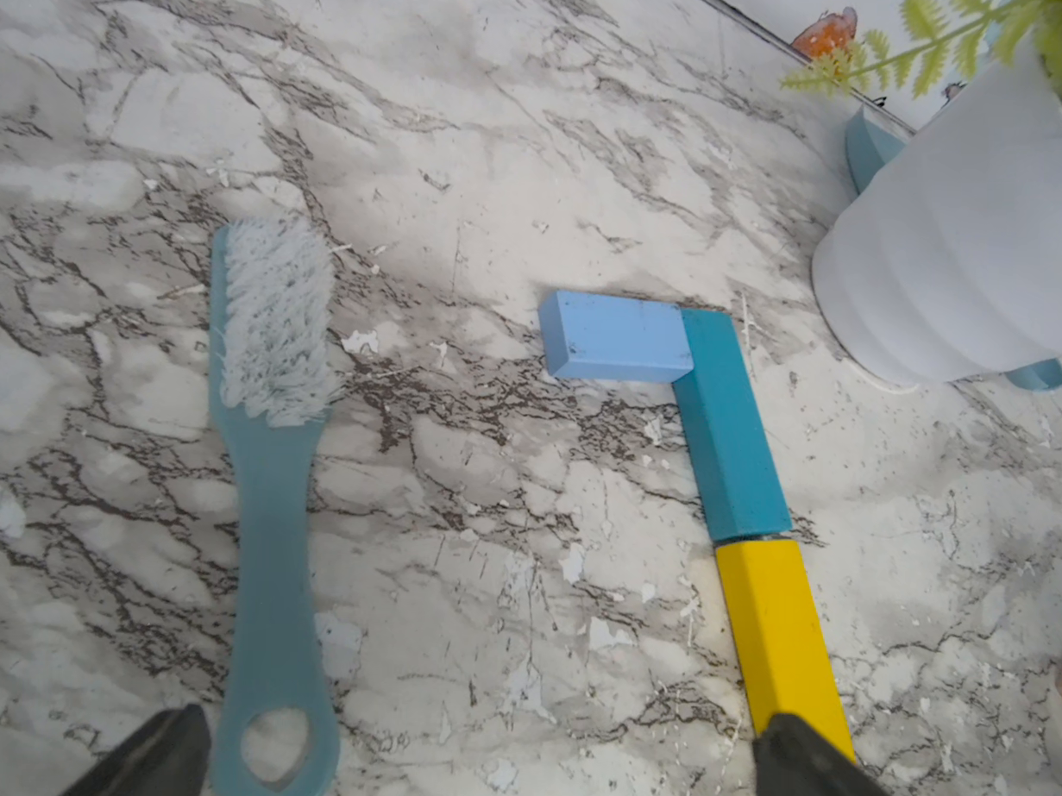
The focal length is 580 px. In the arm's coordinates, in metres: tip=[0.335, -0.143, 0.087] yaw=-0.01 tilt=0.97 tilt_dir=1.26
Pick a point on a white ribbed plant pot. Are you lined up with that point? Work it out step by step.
White ribbed plant pot: at (990, 260)
Spot straight below the gripper: (358, 720)
Error right in the picture ≈ 0.221 m
Error up in the picture ≈ 0.153 m
Picture right, in the arm's axes = (cos(yaw), sin(yaw)) = (cos(-0.01), sin(-0.01)) = (1.000, -0.010)
Picture up, in the arm's axes = (-sin(yaw), cos(yaw)) = (0.010, 1.000)
Move = error right · picture right + error up · picture up = 0.221 · (1.000, -0.010) + 0.153 · (0.010, 1.000) = (0.223, 0.151) m
Goal = tip + move = (0.335, -0.143) + (0.223, 0.151) = (0.558, 0.008) m
Length of the move = √(0.223² + 0.151²) = 0.269 m
Lined up (within 0.02 m)? 0.269 ≥ 0.02, so no
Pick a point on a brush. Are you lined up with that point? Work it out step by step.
Brush: at (271, 257)
Spot straight below the gripper: (358, 720)
Error right in the picture ≈ -0.043 m
Error up in the picture ≈ 0.123 m
Picture right, in the arm's axes = (cos(yaw), sin(yaw)) = (cos(-0.01), sin(-0.01)) = (1.000, -0.010)
Picture up, in the arm's axes = (-sin(yaw), cos(yaw)) = (0.010, 1.000)
Move = error right · picture right + error up · picture up = -0.043 · (1.000, -0.010) + 0.123 · (0.010, 1.000) = (-0.042, 0.123) m
Goal = tip + move = (0.335, -0.143) + (-0.042, 0.123) = (0.293, -0.020) m
Length of the move = √((-0.042)² + 0.123²) = 0.130 m
Lined up (within 0.02 m)? 0.130 ≥ 0.02, so no
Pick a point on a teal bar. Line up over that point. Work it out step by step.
Teal bar: at (737, 479)
Spot straight below the gripper: (358, 720)
Error right in the picture ≈ 0.135 m
Error up in the picture ≈ 0.076 m
Picture right, in the arm's axes = (cos(yaw), sin(yaw)) = (cos(-0.01), sin(-0.01)) = (1.000, -0.010)
Picture up, in the arm's axes = (-sin(yaw), cos(yaw)) = (0.010, 1.000)
Move = error right · picture right + error up · picture up = 0.135 · (1.000, -0.010) + 0.076 · (0.010, 1.000) = (0.136, 0.075) m
Goal = tip + move = (0.335, -0.143) + (0.136, 0.075) = (0.471, -0.068) m
Length of the move = √(0.136² + 0.075²) = 0.155 m
Lined up to begin with (within 0.02 m)? 0.155 ≥ 0.02, so no
